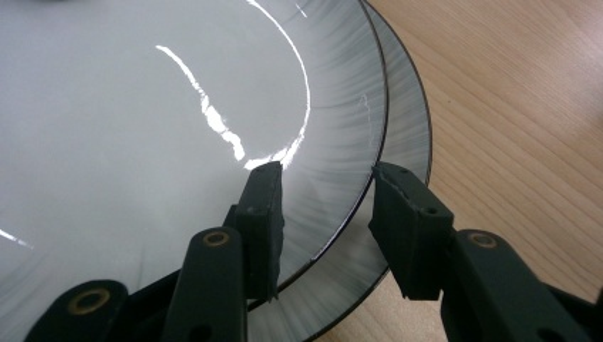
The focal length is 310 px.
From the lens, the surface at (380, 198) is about 90 mm away.
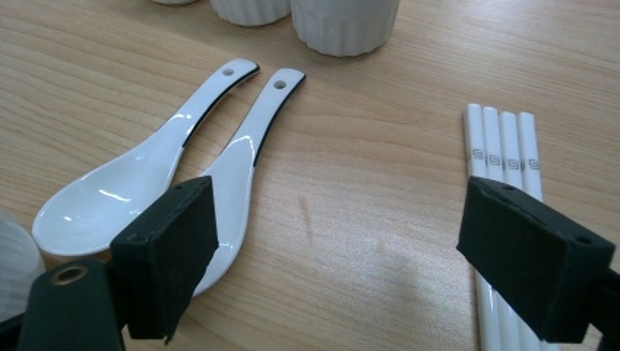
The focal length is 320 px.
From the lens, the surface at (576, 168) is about 150 mm away.
